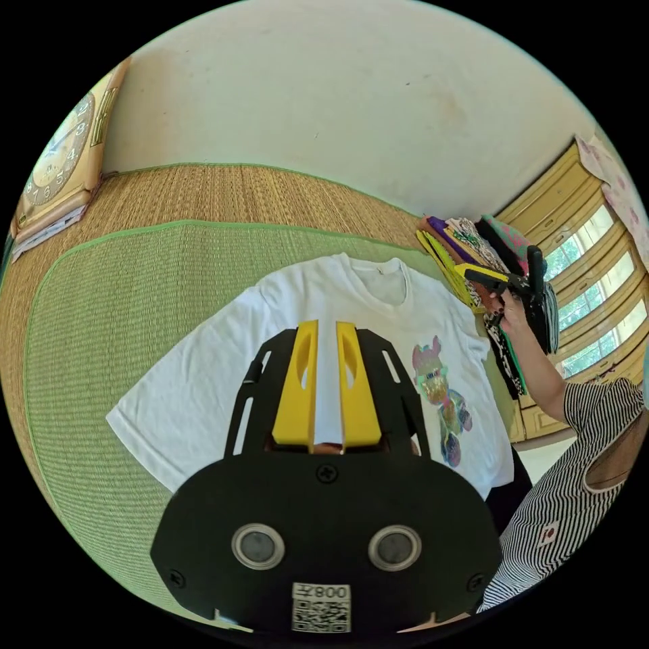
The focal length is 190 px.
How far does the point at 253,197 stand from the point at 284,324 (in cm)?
29.4

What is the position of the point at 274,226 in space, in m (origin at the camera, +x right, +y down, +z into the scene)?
(-0.093, -0.187, 0.306)

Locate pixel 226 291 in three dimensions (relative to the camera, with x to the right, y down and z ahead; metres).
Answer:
(-0.128, -0.050, 0.222)

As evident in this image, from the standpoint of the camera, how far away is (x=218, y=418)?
164 millimetres

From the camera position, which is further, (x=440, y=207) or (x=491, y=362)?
(x=440, y=207)

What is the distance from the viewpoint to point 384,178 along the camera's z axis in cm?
53.6

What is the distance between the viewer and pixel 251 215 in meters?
0.294

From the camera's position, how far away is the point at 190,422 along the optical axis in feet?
0.487

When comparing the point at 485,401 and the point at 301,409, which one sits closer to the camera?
the point at 301,409

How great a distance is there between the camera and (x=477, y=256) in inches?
20.01

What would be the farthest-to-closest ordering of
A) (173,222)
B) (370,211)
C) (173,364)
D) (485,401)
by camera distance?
(370,211) > (485,401) > (173,222) > (173,364)

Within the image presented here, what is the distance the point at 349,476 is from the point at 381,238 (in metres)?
0.541

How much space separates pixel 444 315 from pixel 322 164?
1.838ft

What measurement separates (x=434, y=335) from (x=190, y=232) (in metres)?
0.517

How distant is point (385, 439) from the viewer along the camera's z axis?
0.061m

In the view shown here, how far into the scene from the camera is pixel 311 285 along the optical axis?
0.911 ft

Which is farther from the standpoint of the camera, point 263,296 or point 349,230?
point 349,230

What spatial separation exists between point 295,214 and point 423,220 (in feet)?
1.886

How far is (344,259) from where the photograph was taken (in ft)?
1.095

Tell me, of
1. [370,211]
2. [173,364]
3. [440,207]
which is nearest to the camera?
[173,364]

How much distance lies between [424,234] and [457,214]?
0.549 meters

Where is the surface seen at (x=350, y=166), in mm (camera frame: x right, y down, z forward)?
(76, -514, 464)

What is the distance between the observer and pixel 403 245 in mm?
538
